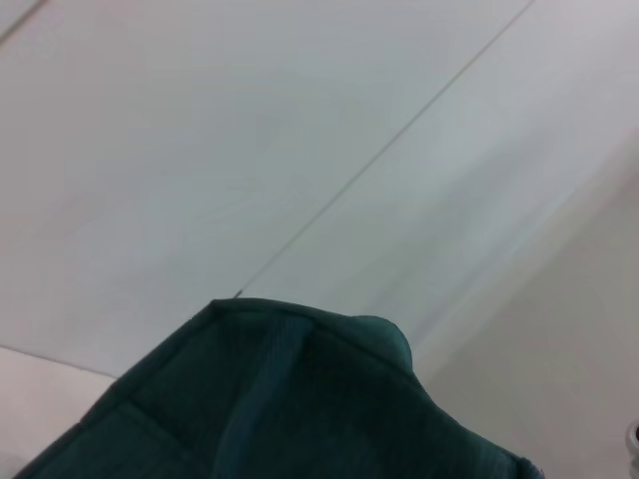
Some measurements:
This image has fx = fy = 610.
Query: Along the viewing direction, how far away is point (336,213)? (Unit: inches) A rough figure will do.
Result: 26 in.
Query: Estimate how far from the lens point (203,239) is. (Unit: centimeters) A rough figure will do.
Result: 55 cm.
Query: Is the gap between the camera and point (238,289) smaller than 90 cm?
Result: Yes.
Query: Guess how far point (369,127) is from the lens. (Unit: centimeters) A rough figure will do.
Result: 59 cm.
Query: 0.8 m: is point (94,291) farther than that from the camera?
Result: No.
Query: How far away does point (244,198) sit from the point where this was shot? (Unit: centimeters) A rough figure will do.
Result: 54 cm.
